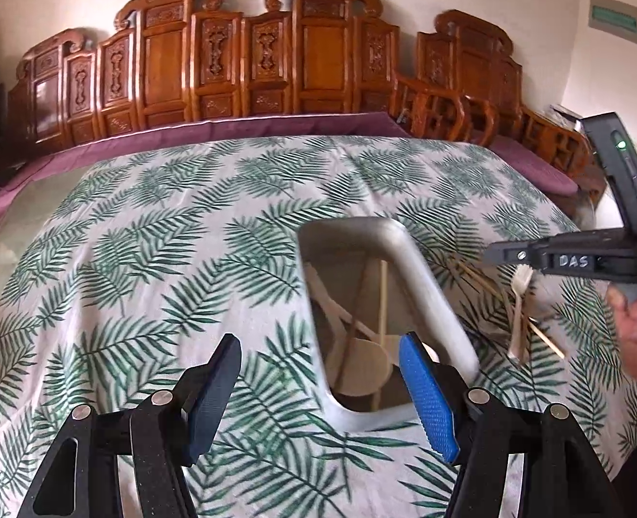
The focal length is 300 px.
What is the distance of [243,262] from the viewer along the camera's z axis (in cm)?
34.4

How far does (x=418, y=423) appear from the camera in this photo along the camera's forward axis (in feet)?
0.700

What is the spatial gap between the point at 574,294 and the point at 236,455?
0.489 m

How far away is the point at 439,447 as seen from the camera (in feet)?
0.233

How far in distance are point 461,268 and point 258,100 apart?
44.94 inches

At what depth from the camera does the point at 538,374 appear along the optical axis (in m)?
0.240

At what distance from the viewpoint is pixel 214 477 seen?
0.171m

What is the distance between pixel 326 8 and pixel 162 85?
2.595 ft

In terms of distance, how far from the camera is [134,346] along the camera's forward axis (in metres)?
0.246

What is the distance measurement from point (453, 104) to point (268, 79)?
2.507ft

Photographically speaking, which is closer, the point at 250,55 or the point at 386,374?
the point at 386,374

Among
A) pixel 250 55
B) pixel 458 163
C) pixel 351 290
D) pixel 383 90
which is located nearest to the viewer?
pixel 351 290

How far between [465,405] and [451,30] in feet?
5.487

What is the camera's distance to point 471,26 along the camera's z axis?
40.64 inches

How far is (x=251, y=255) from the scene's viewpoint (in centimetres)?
35.2

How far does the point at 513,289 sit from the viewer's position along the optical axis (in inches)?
12.95

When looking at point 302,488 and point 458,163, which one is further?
point 458,163

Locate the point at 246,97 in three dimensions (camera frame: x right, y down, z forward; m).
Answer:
(-0.309, -0.691, 1.119)

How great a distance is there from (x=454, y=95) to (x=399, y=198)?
59.0 cm

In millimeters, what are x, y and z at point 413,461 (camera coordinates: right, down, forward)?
(75, 160, 188)

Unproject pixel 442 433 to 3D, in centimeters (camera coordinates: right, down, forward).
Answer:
(3.7, 5.2, 7.3)

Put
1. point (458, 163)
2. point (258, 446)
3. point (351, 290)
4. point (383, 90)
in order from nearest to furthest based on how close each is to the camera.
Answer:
point (258, 446) < point (351, 290) < point (458, 163) < point (383, 90)
